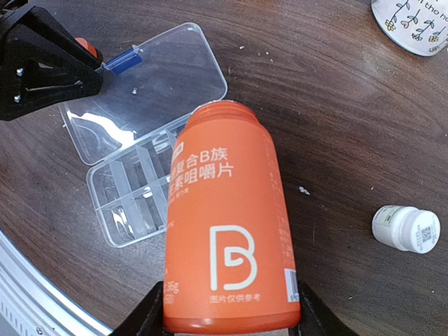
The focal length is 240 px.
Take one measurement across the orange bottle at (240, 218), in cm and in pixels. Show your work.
Real size ≈ 4.6 cm
Edge pixels: (168, 218), (287, 218)
Size in the image = 287 - 168 = 119 px
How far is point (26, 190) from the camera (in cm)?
19.1
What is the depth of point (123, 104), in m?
0.185
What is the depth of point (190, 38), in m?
0.187
